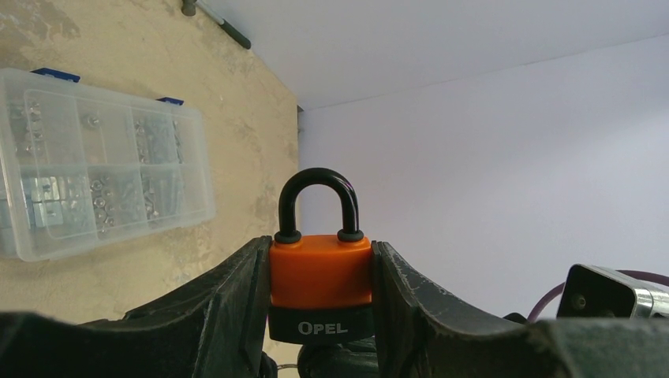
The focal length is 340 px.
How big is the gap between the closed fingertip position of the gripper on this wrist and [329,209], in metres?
0.650

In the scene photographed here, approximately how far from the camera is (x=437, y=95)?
0.784 meters

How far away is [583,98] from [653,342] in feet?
2.703

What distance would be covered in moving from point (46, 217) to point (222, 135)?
0.992 ft

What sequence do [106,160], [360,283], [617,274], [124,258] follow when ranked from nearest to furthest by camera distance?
1. [360,283]
2. [617,274]
3. [106,160]
4. [124,258]

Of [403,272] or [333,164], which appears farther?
[333,164]

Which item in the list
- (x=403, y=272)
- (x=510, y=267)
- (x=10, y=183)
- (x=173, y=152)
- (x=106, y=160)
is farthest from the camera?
(x=510, y=267)

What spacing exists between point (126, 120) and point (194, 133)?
9.0 centimetres

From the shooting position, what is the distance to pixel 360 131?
0.825 metres

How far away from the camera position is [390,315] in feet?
0.305

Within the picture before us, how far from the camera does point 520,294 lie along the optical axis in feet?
2.085

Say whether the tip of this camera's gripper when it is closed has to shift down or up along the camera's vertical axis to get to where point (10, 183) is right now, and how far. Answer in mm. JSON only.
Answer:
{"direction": "up", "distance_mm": 30}

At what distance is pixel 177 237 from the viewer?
412 millimetres

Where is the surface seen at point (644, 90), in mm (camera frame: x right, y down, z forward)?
(590, -197, 649)

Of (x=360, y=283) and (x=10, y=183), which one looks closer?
(x=360, y=283)

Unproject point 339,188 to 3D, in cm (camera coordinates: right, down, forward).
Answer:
(0.0, -0.1, 13.4)

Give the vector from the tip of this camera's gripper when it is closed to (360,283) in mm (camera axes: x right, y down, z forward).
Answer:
(16, 11, -18)

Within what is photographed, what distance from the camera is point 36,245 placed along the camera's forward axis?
0.234m

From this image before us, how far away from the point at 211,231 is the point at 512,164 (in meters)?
0.591

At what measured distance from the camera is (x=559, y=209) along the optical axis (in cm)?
64.8

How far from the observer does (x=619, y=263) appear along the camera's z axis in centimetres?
59.6

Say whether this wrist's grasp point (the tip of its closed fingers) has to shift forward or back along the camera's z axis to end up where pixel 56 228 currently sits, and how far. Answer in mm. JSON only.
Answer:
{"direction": "forward", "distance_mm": 99}

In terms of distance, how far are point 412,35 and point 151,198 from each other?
535 mm

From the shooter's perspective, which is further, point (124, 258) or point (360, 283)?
point (124, 258)

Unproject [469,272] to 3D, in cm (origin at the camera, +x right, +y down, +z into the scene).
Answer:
(25.9, 16.0, 67.4)

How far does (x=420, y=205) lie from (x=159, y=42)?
554mm

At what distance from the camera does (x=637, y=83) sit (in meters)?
0.655
